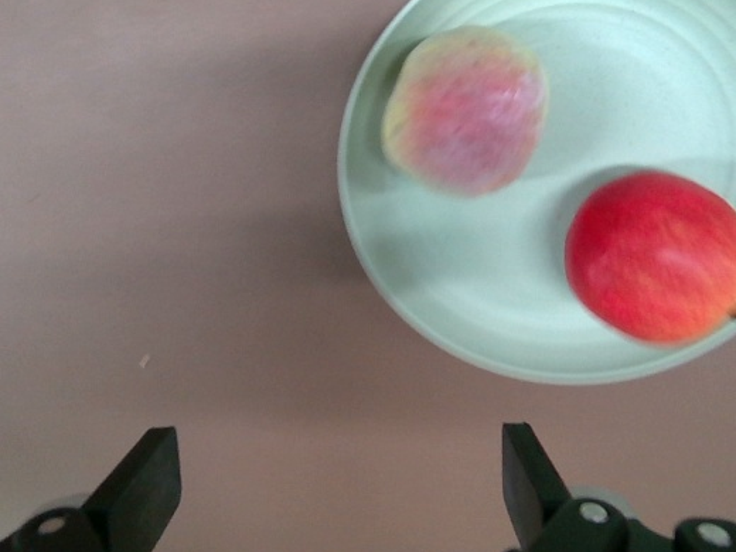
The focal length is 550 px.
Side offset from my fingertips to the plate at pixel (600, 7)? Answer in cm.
11.6 centimetres right.

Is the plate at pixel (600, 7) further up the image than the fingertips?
Yes.

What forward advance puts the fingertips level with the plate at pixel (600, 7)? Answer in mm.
106 millimetres.

